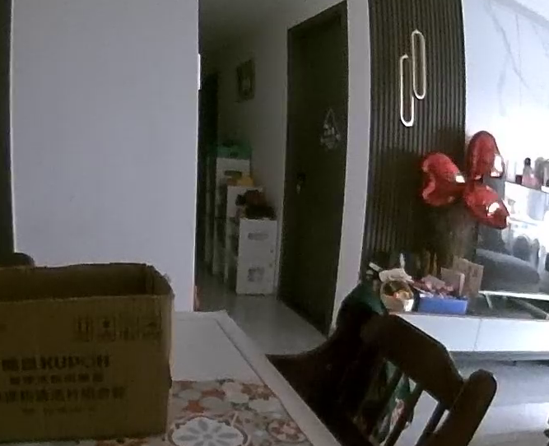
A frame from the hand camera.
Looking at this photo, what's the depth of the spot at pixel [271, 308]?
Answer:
367 centimeters
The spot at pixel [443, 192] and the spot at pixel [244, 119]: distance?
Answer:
235 centimeters
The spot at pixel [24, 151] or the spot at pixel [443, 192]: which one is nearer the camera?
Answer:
The spot at pixel [24, 151]
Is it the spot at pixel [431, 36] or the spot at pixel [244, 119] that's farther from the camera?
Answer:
The spot at pixel [244, 119]
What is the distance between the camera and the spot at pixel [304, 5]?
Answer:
345 centimeters
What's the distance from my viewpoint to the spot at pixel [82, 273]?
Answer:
56 centimeters
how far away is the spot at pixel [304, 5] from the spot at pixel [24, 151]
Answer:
262 centimeters
